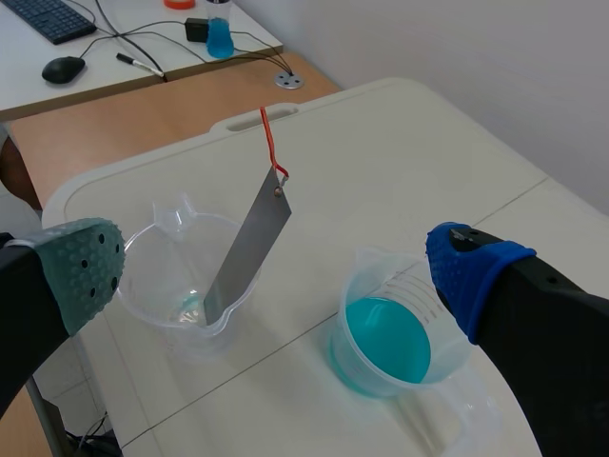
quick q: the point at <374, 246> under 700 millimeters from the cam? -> yes
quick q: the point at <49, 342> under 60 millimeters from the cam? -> no
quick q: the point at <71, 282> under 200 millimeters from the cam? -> yes
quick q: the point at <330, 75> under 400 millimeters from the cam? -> no
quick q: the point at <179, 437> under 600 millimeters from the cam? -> yes
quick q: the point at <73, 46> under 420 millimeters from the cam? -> no
